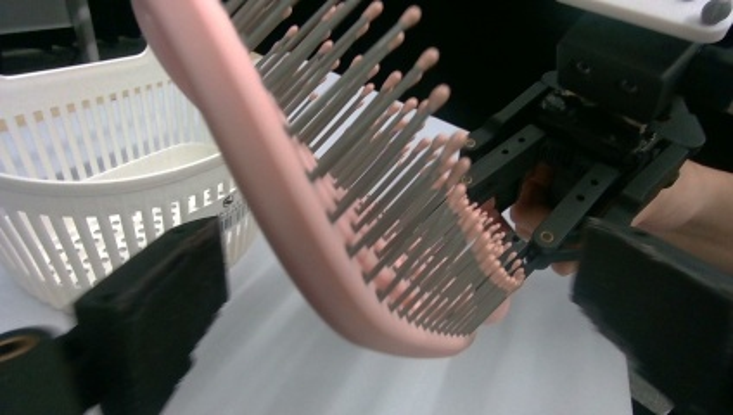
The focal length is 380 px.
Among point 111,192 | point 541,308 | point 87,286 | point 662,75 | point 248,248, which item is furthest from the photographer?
point 541,308

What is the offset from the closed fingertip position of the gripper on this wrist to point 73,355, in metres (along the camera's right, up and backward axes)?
(-0.054, -0.015, 0.057)

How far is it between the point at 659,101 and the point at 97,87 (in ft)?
0.91

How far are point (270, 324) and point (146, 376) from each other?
17.7 cm

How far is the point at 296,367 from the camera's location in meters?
0.21

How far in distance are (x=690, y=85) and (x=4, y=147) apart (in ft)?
1.05

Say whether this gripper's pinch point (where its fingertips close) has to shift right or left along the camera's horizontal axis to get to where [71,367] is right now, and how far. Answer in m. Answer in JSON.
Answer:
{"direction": "left", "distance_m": 0.053}

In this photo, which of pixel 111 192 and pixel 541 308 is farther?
pixel 541 308

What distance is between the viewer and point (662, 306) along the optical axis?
0.219ft

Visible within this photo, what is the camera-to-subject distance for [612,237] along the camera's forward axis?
0.247 ft

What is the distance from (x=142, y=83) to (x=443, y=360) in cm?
26.2

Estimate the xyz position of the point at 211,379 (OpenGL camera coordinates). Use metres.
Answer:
(-0.083, -0.092, -0.199)

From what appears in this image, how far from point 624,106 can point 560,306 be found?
19.8 centimetres

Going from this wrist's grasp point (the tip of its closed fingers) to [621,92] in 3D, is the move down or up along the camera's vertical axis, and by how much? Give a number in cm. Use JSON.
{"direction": "up", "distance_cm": 5.3}

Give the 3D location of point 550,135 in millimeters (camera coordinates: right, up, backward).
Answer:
(86, 34, -176)

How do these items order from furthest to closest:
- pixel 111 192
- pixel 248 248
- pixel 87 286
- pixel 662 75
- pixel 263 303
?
pixel 248 248, pixel 263 303, pixel 87 286, pixel 111 192, pixel 662 75

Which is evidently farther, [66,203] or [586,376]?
[586,376]

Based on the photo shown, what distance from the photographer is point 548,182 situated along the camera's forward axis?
0.19 metres

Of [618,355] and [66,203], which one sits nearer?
[66,203]

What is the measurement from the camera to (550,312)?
294 millimetres

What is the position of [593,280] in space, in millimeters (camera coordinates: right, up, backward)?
(49, -16, -81)

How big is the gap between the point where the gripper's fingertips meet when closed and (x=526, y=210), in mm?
110

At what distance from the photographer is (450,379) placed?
23.1 cm

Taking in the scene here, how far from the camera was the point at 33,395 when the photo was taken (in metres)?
0.05

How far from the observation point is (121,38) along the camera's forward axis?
1.93m

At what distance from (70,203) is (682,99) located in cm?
25.5

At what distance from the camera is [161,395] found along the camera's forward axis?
0.07 meters
